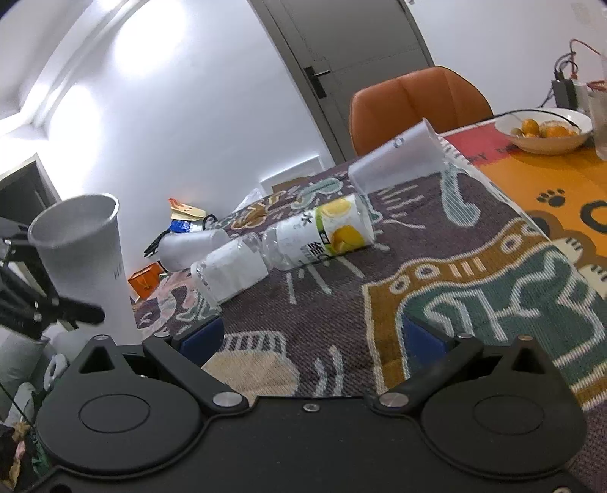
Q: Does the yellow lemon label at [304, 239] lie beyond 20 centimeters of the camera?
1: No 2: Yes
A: 2
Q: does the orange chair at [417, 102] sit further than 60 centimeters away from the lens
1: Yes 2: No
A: 1
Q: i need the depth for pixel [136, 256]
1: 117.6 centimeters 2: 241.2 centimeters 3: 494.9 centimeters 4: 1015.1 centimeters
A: 2
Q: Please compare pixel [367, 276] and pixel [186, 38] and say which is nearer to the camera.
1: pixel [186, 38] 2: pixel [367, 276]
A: 2
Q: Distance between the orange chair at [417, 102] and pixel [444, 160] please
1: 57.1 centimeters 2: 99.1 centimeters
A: 1
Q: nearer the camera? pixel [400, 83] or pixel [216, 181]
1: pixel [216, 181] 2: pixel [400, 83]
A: 2
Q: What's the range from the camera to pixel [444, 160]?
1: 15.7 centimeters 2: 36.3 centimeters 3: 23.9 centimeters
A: 2
